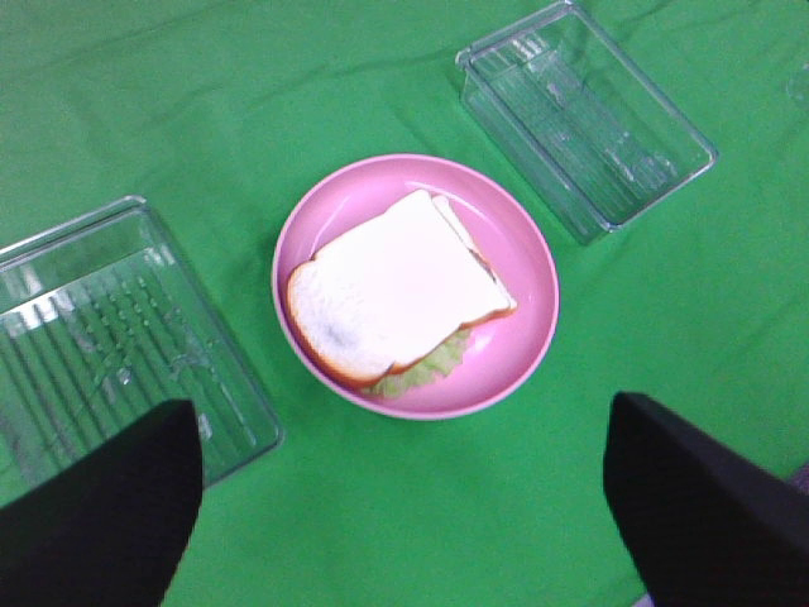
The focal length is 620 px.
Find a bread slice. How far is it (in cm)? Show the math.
Position in the image: (406, 278)
Endpoints: (353, 229), (427, 353)
Size in the image = √((427 - 353)² + (353 - 229)²) = 144 px
Actual size ≈ 10.0 cm
Distance = focal length · actual size / size in the image = 620 · 10.0 / 144 = 43.1 cm
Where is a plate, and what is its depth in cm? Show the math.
Position in the image: (507, 348)
Endpoints: (272, 287), (558, 287)
Size in the image = 558 - 272 = 286 px
Actual size ≈ 21.2 cm
Distance = focal length · actual size / size in the image = 620 · 21.2 / 286 = 46.0 cm
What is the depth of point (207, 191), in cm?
48.5
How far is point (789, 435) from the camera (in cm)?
49.4
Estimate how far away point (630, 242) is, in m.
0.534
